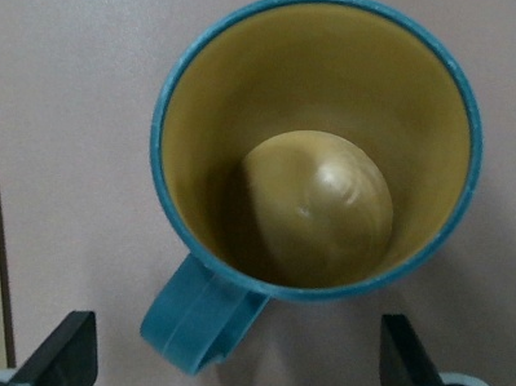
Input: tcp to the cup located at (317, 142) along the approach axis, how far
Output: 6.4cm
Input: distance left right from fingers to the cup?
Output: right by 3.0cm
